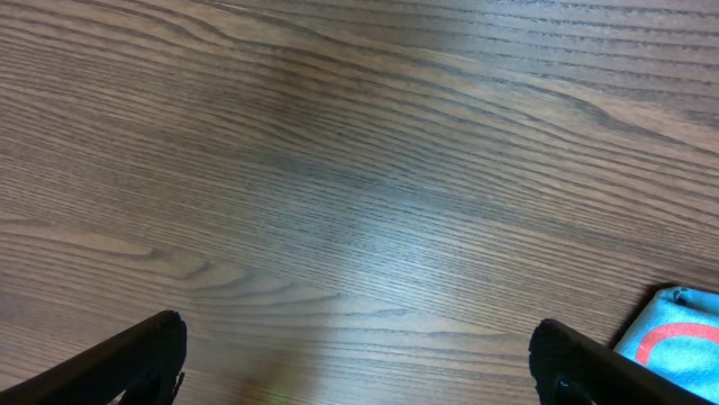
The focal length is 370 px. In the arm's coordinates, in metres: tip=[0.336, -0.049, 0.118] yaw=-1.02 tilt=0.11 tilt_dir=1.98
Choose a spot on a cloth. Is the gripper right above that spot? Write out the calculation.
Cloth: pixel (670, 339)
Going straight down, the gripper lands at: (384, 168)
Gap right in the picture ≈ 0.186 m
Gap up in the picture ≈ -0.104 m
Picture right, in the arm's axes = (cos(yaw), sin(yaw)) = (cos(-1.02), sin(-1.02)) = (0.523, -0.852)
Picture up, in the arm's axes = (-sin(yaw), cos(yaw)) = (0.852, 0.523)
Move = gap right · picture right + gap up · picture up = 0.186 · (0.523, -0.852) + (-0.104) · (0.852, 0.523) = (0.009, -0.213) m
Goal = tip + move = (0.336, -0.049) + (0.009, -0.213) = (0.345, -0.262) m
Distance to move = √(0.009² + (-0.213)²) = 0.213 m
Lined up (within 0.02 m)? 0.213 ≥ 0.02, so no
